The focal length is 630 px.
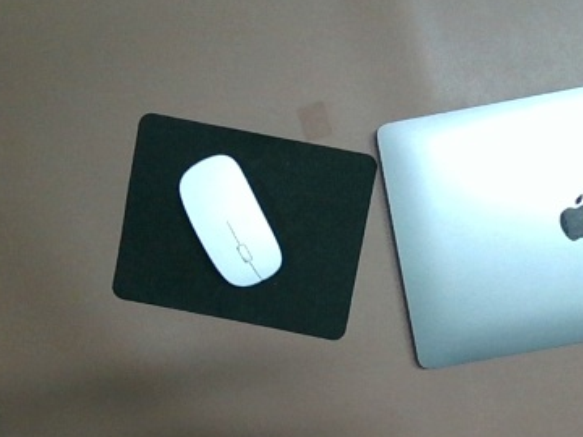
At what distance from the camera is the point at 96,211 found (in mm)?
572

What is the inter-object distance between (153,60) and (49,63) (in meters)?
0.090

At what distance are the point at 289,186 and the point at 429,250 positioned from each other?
131mm

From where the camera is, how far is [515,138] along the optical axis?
50.9 centimetres

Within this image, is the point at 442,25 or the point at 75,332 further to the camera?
the point at 75,332

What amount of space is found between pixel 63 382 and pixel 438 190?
0.371 metres

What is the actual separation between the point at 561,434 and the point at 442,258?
0.189 m

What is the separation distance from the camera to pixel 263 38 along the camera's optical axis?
1.803ft

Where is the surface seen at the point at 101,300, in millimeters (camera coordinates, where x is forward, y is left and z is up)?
(572, 165, -73)

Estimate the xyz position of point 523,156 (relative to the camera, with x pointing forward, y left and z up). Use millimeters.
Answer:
(507, -193, 52)

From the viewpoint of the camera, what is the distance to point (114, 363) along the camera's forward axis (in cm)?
57.0

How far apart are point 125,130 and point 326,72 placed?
17.9 cm

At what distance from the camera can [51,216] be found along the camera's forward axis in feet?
1.898

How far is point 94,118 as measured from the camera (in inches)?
22.53

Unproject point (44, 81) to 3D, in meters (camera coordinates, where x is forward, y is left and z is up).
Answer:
(0.579, 0.207, 0.114)

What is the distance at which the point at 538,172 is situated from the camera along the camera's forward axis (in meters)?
0.505

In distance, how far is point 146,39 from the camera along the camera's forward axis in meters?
0.565

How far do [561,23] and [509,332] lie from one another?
26.1 centimetres

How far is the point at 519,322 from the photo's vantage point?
19.97 inches

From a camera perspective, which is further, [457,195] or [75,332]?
[75,332]

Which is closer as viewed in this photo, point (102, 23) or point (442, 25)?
point (442, 25)
